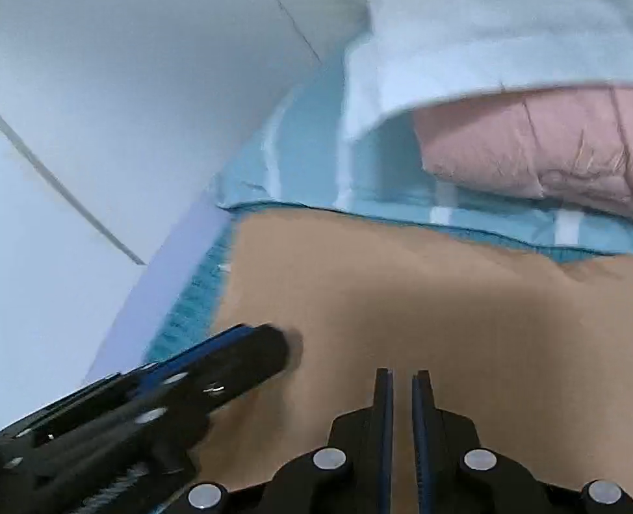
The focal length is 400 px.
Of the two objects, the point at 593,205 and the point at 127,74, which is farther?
the point at 127,74

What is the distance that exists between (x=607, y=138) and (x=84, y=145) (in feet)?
1.694

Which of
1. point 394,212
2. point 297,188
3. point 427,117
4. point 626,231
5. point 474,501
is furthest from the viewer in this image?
point 297,188

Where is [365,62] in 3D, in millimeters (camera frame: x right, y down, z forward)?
(33, -153, 293)

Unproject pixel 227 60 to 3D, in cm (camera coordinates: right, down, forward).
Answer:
(-13.9, -28.2, 53.3)

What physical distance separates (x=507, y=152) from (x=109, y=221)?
0.445 meters

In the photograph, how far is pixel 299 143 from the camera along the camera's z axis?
0.494 m

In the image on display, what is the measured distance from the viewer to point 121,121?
451 mm

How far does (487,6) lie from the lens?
22.4 cm

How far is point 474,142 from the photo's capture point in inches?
9.93

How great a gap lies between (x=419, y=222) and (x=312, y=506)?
1.052 ft

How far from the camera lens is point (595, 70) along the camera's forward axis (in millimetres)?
193

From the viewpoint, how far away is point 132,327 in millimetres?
497

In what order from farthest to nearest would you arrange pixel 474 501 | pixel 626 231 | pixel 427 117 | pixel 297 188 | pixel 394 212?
pixel 297 188, pixel 394 212, pixel 427 117, pixel 626 231, pixel 474 501

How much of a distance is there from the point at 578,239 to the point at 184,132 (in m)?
0.480

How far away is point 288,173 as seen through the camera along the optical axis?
0.512 m

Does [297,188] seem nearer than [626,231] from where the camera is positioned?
No

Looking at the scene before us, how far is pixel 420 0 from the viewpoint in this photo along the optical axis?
25.4 cm

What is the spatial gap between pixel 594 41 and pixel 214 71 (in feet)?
1.572

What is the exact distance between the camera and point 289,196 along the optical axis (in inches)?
20.21

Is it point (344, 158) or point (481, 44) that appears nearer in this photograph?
point (481, 44)

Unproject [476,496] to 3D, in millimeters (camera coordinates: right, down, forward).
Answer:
(29, 46, 64)

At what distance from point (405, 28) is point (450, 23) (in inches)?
1.38
